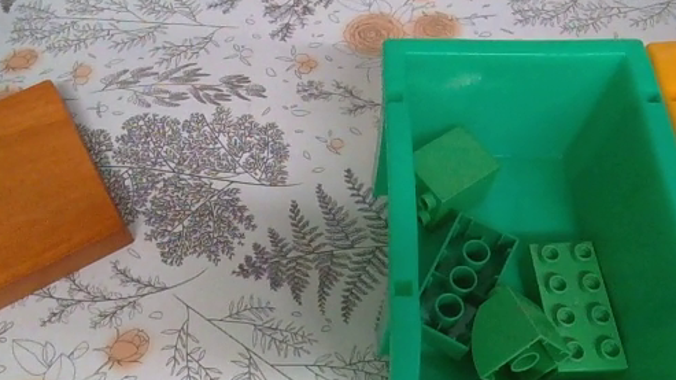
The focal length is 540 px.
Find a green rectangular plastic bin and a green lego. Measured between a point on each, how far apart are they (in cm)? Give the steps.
Green rectangular plastic bin: pixel (571, 117), depth ≈ 27.3 cm
Green lego: pixel (455, 169), depth ≈ 26.8 cm
Gap across the image ≈ 6.7 cm
Depth gap = 27.3 - 26.8 = 0.5 cm
Total distance = √(gap across the image² + depth gap²) = √(6.7² + 0.5²) = 6.7 cm
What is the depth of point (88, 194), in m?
0.286
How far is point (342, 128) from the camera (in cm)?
32.3
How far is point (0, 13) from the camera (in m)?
0.374
